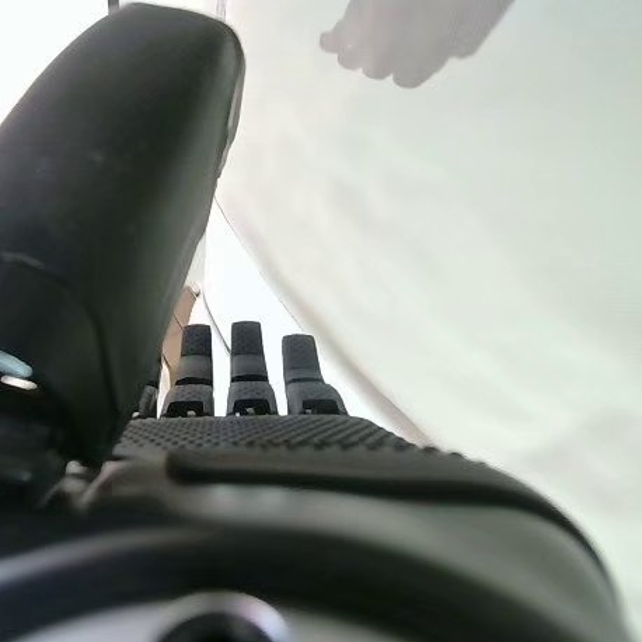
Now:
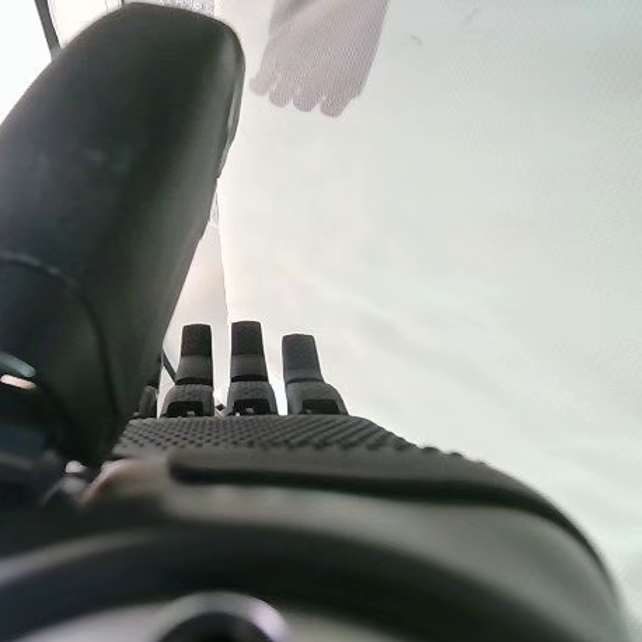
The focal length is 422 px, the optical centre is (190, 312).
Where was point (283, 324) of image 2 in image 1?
[273, 192]
